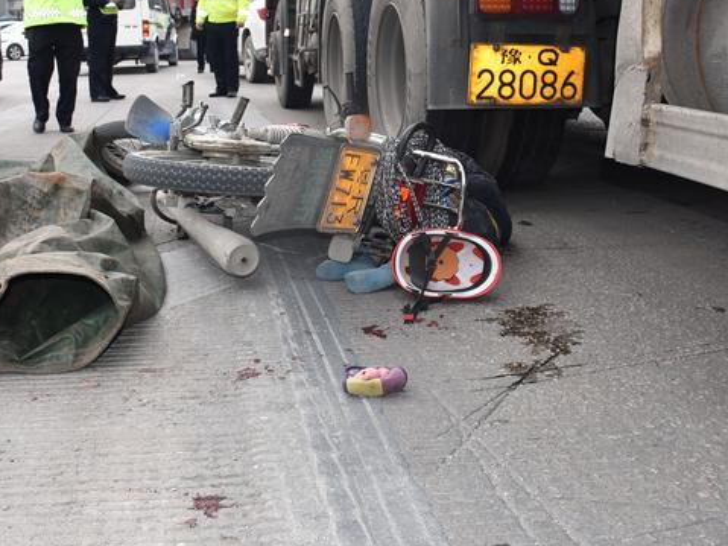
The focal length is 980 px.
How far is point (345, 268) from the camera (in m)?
3.85
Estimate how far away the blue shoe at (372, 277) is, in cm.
364.6
